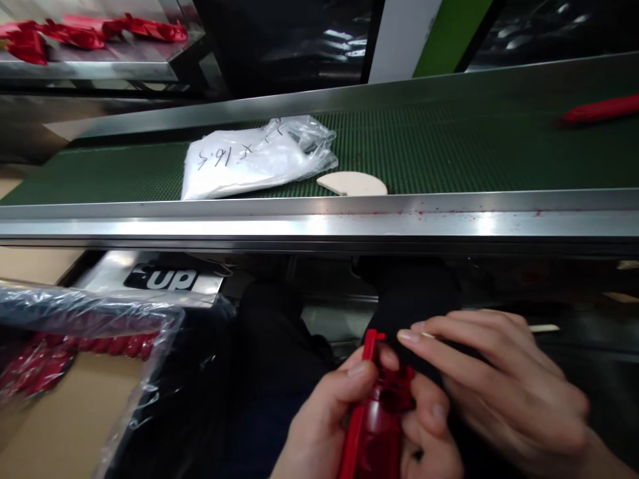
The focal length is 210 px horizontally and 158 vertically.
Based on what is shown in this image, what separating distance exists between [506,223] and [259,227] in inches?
10.55

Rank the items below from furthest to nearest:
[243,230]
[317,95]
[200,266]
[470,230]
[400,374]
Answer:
[200,266] → [317,95] → [243,230] → [470,230] → [400,374]

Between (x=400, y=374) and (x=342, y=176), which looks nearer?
(x=400, y=374)

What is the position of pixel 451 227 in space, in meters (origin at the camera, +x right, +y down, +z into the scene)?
(0.140, -0.017, 0.228)

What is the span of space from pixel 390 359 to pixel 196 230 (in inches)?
10.65

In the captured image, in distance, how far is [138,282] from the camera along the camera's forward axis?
1.633ft

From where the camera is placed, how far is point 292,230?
25.5 cm

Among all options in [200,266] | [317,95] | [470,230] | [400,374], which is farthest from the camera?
[200,266]

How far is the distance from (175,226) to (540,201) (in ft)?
1.377

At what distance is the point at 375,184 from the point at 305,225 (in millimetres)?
110

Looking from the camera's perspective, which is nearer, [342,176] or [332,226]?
[332,226]

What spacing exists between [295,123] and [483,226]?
27.6cm

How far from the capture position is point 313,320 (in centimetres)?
113.1

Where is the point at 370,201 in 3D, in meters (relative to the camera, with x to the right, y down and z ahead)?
(0.059, -0.059, 0.248)

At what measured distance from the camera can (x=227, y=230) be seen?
0.265 metres

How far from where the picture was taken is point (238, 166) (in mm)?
299

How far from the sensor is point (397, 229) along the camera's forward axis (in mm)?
237

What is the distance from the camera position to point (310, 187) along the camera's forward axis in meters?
0.297

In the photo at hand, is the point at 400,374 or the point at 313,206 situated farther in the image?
the point at 313,206

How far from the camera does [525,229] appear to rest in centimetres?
21.6

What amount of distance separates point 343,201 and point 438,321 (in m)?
0.179

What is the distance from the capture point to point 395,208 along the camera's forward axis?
244 mm

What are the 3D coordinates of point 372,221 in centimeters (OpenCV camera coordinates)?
(6.0, -2.7, 24.5)
